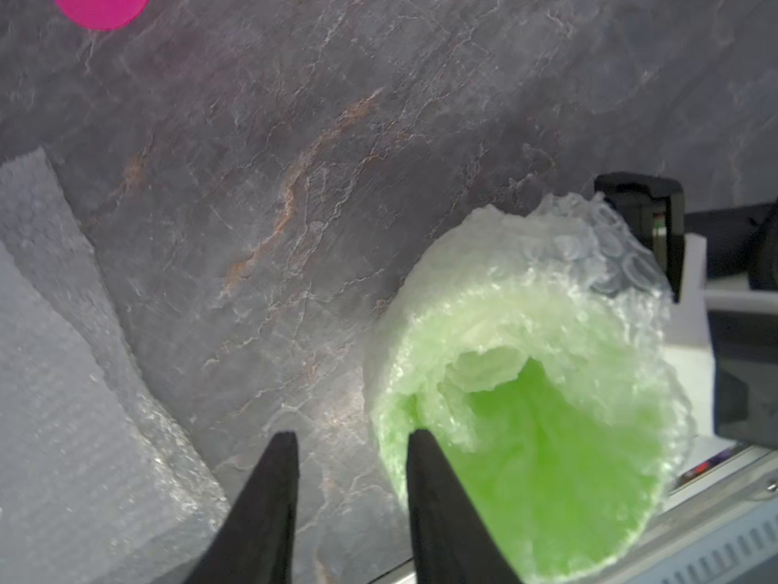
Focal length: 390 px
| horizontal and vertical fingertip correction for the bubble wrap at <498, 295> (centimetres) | right by 4.6 / up by 2.2 |
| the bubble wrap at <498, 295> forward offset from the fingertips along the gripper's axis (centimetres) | 3.2 |
